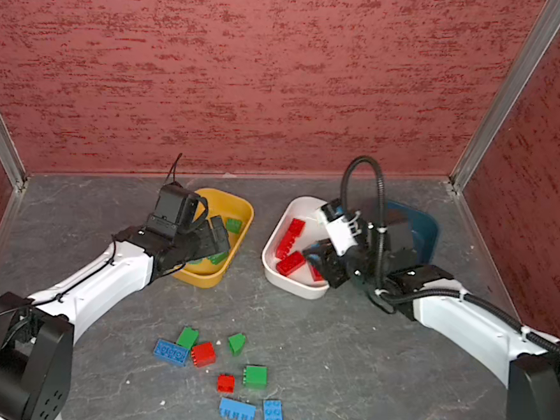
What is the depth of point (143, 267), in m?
0.630
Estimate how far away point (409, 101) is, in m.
1.082
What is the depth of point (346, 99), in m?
1.074
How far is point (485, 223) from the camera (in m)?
1.165
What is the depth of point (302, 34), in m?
0.949
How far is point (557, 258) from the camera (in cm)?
91.6
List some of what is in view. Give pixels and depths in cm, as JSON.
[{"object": "blue lego under pile", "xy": [175, 355], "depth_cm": 91.0}, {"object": "green lego pile", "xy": [187, 336], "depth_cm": 92.2}, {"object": "red lego pile bottom", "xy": [204, 355], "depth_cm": 91.8}, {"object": "green lego square", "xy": [254, 376], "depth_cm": 87.7}, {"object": "green lego small", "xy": [236, 343], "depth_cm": 91.6}]
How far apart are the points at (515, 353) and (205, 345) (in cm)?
58.4
